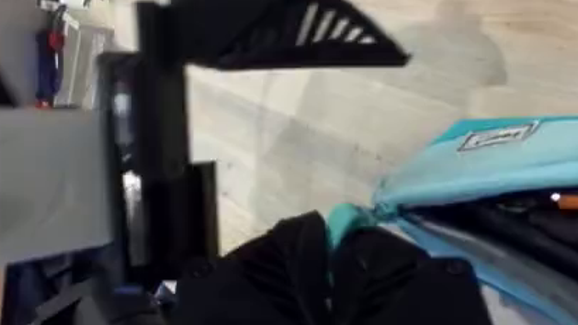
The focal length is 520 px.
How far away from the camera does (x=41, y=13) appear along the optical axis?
27.87 inches

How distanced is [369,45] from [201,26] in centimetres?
6.9

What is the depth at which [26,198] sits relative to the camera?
187 millimetres

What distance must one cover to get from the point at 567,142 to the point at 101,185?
0.603 ft

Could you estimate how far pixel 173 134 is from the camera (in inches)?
8.46

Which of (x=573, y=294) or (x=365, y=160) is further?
(x=365, y=160)

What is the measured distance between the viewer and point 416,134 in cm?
31.7

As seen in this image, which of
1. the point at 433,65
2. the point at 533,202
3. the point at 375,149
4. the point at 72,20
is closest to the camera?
the point at 533,202

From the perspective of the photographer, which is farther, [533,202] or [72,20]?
[72,20]

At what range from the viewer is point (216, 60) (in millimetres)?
214

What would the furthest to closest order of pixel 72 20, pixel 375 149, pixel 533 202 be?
pixel 72 20 → pixel 375 149 → pixel 533 202

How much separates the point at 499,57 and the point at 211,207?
0.173m

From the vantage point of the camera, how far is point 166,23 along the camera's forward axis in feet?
0.676

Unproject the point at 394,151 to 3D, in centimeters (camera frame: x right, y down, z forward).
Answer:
(6.8, -0.7, 32.9)

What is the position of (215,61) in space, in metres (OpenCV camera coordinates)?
(-0.029, -0.041, 0.214)

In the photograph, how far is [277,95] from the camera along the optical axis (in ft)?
1.377

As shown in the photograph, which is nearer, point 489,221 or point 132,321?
point 489,221

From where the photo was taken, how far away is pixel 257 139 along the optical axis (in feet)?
1.437

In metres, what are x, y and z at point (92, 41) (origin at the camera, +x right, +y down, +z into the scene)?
(-0.241, -0.148, 0.665)

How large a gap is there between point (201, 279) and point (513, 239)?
0.129m

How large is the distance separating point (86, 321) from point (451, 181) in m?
0.277

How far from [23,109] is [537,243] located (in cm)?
20.0

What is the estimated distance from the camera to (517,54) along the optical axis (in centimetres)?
27.0
